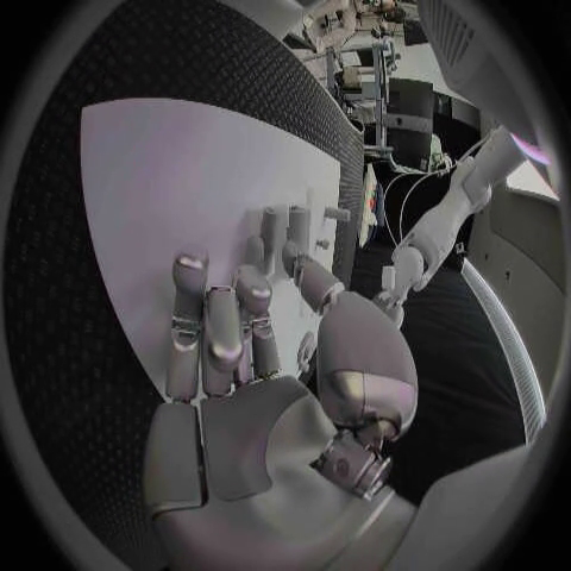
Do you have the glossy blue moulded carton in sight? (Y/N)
N
Depth to the surface at (x=219, y=184), please.
roughly 103 mm
Please estimate how far the board located at (x=165, y=167) lies from the surface at (x=150, y=375). Write "none" for anything that's not in the picture.
roughly 113 mm
Range to the surface at (x=182, y=242)?
roughly 91 mm
